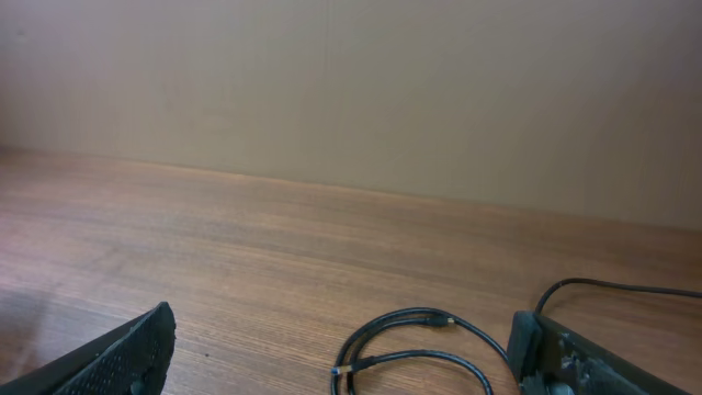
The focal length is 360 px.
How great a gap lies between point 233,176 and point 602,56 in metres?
0.620

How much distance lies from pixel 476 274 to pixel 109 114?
29.98 inches

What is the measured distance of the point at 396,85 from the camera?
0.561 m

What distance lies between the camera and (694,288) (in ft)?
1.322

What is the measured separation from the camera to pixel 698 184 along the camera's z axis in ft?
1.671

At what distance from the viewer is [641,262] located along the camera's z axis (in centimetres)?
44.5

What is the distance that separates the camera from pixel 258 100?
0.633 meters

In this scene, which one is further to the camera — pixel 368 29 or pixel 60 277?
pixel 368 29

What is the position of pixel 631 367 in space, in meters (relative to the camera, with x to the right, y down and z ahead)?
(0.052, 0.031, 0.065)

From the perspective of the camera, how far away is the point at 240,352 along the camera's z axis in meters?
0.313

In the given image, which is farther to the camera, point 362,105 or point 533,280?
point 362,105

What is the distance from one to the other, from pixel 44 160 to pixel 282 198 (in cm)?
55.3

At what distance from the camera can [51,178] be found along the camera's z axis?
25.83 inches

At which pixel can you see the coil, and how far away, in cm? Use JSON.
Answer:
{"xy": [407, 314], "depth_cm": 35.9}

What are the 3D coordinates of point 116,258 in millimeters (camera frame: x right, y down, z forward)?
(-285, 76, 436)

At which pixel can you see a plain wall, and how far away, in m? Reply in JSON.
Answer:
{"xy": [351, 88], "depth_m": 0.581}

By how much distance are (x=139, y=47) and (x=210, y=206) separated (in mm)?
344

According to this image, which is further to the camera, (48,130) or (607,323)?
(48,130)

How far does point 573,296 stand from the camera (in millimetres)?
386
